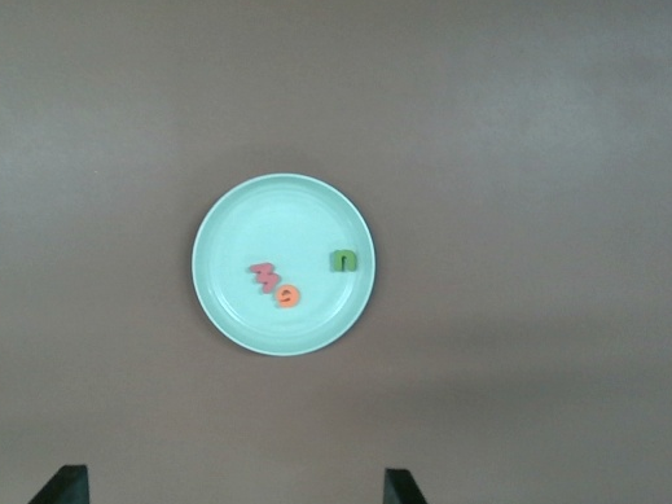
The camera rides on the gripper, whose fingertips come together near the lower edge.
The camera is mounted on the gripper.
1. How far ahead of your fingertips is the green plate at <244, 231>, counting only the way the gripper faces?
Approximately 40.4 cm.
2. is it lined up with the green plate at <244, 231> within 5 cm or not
Nope.
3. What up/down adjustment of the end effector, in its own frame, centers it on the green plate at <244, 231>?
Up 8.7 cm.
